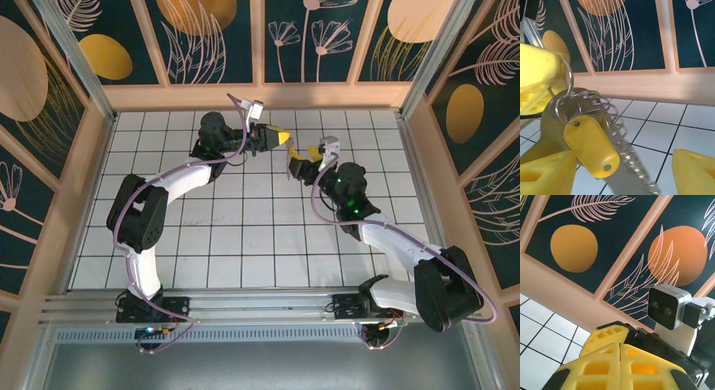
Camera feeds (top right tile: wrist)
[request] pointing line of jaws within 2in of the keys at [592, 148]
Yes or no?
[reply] yes
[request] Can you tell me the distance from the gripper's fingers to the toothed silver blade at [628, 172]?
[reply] 0.026m
